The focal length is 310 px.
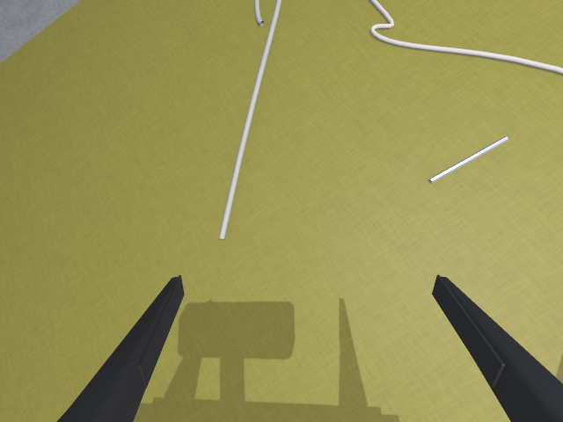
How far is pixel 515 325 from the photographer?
214 millimetres

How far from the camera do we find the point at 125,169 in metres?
0.326

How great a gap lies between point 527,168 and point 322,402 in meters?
0.234

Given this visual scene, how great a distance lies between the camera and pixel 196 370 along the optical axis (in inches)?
10.14

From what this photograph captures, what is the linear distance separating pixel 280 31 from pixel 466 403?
35.8 cm

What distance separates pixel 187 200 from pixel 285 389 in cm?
18.5

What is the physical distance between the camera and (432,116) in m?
0.262

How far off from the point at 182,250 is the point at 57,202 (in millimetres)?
165

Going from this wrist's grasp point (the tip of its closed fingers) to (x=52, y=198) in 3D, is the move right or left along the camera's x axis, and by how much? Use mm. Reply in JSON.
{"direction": "left", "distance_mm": 260}

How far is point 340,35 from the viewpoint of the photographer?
30.3cm

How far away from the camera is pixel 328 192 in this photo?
0.268 metres

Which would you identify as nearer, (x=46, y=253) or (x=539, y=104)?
(x=539, y=104)

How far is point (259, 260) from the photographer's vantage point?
10.54 inches

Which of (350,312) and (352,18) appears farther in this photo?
(352,18)

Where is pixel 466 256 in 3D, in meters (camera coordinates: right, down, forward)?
(0.138, 0.034, 0.231)

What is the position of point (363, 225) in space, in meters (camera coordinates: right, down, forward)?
(0.067, 0.012, 0.254)

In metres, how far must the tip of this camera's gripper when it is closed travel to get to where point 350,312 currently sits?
0.149

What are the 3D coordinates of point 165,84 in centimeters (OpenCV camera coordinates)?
(-12.7, -13.8, 34.1)

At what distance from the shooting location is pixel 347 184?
0.872 ft

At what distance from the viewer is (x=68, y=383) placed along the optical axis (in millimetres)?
282

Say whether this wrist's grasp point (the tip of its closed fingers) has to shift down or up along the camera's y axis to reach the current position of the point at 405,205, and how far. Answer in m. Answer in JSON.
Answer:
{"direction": "up", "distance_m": 0.030}

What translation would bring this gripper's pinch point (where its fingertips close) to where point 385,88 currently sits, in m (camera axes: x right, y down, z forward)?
(0.084, -0.136, 0.170)

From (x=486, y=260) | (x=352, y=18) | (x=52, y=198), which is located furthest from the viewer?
(x=52, y=198)

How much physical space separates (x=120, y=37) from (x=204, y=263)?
30.2cm

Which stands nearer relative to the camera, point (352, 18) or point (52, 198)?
point (352, 18)

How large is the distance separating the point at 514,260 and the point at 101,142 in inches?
15.74

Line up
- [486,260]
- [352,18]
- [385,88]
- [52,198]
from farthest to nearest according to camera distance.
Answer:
[52,198], [352,18], [385,88], [486,260]
